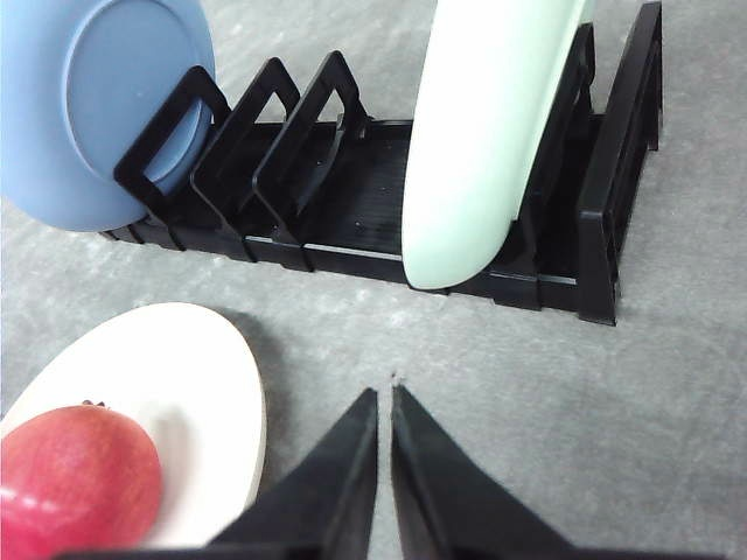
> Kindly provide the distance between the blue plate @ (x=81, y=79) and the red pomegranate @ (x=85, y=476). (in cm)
21.1
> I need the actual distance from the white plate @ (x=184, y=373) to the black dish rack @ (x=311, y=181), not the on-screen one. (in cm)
14.2
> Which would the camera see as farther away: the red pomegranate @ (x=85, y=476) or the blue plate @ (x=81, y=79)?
blue plate
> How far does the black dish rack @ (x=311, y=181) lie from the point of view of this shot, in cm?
33.1
